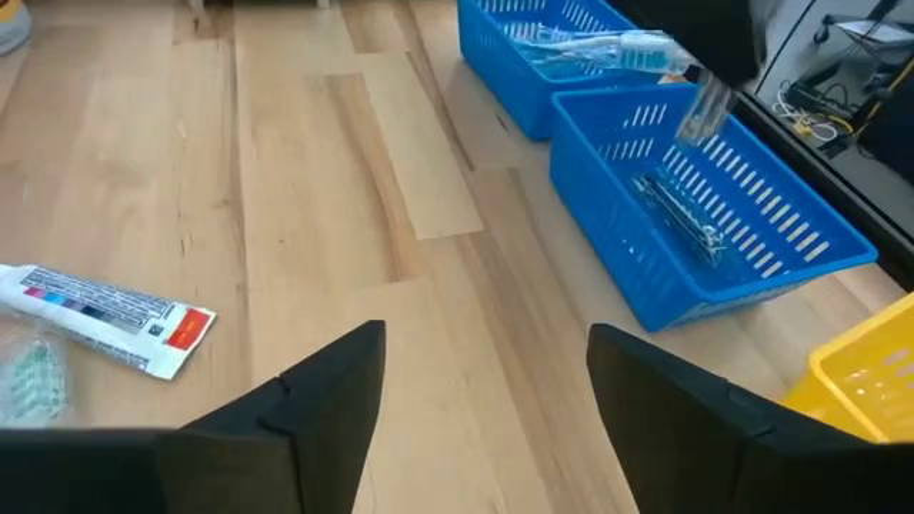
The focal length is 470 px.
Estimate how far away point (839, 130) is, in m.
1.889
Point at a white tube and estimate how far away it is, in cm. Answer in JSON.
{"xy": [144, 329], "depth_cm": 20.7}
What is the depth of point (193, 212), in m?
0.261
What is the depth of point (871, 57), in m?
2.206
